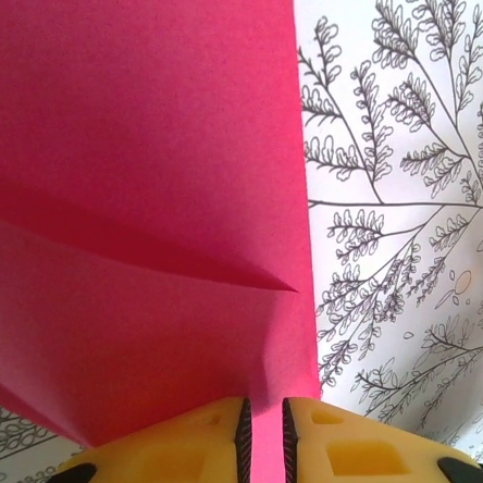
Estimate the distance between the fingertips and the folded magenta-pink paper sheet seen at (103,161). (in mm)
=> about 63mm
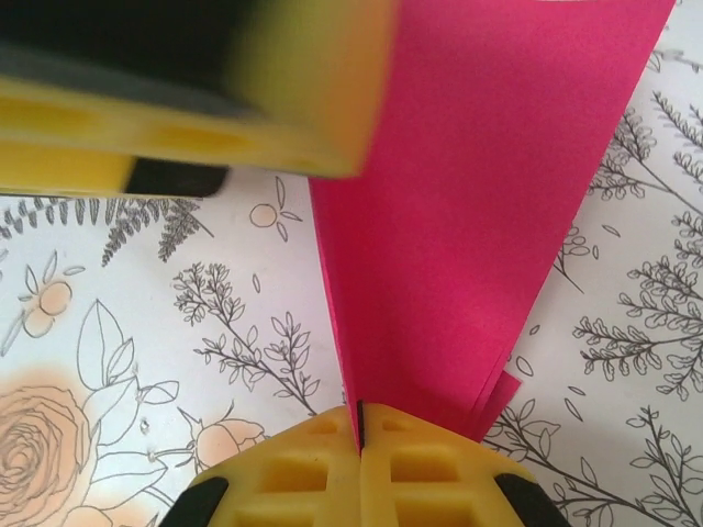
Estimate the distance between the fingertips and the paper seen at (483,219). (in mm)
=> about 62mm
